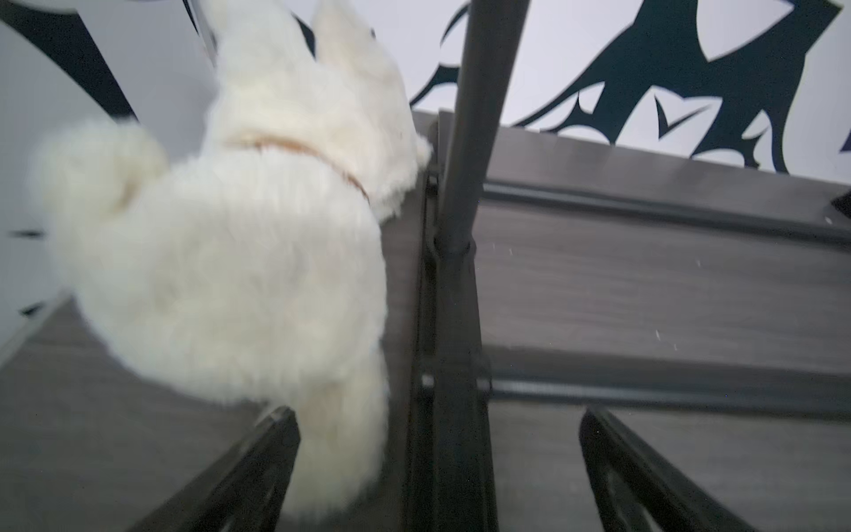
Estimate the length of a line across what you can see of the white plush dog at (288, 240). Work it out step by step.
Actual span ≈ 19.2 cm
Edges: (138, 374), (415, 128)
Span in the image = √((415 − 138)² + (374 − 128)²) = 370 px
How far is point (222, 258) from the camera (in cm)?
9.8
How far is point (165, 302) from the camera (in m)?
0.092
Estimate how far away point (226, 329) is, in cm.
9.9
